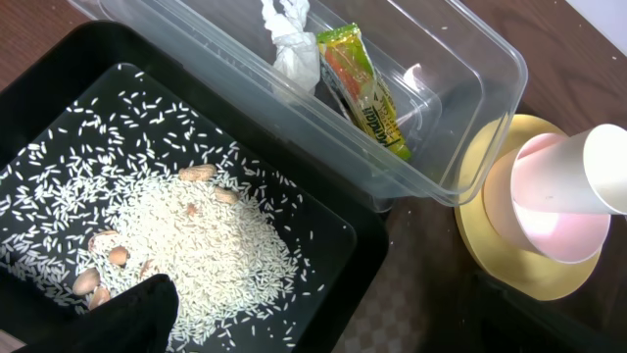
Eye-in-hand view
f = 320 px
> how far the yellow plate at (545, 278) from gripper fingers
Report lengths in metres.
0.324 metres.
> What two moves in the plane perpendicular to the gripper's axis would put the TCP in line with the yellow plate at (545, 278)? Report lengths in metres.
Right by 0.229 metres and down by 0.156 metres.
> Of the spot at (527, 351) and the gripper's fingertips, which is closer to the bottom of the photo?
The spot at (527, 351).
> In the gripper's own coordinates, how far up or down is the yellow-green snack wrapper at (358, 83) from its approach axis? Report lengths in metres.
Up by 0.023 metres.
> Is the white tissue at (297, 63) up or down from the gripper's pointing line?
Up.
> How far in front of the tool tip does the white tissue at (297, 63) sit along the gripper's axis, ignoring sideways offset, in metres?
0.198 metres.
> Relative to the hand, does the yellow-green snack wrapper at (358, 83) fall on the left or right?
Right.
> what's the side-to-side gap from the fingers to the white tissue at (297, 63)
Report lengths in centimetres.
Left by 1.4 centimetres.
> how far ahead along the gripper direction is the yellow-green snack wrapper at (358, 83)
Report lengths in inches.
8.5 inches.
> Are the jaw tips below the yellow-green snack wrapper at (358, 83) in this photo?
Yes.
